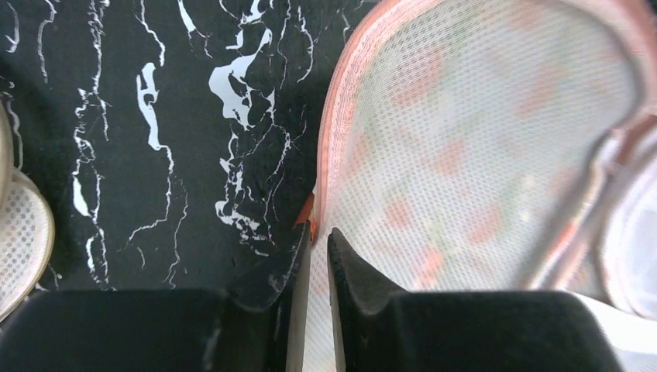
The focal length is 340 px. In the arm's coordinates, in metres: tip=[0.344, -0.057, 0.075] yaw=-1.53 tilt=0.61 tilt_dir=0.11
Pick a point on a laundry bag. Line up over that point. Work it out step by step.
Laundry bag: pixel (486, 168)
Where the gripper would land: (325, 193)
Gap right in the picture: about 0.096 m
Gap up in the picture: about 0.017 m
Picture right, in the arm's axes = (cos(yaw), sin(yaw)) = (cos(-1.53), sin(-1.53)) = (0.041, -0.999)
Picture up, in the arm's axes = (-sin(yaw), cos(yaw)) = (0.999, 0.041)
Move = gap right * picture right + gap up * picture up = 0.096 * (0.041, -0.999) + 0.017 * (0.999, 0.041) = (0.021, -0.095) m
Goal = tip + move = (0.344, -0.057) + (0.021, -0.095) = (0.365, -0.152) m
Distance to move = sqrt(0.021^2 + (-0.095)^2) = 0.097 m
Already lined up (within 0.02 m)? 0.097 >= 0.02, so no
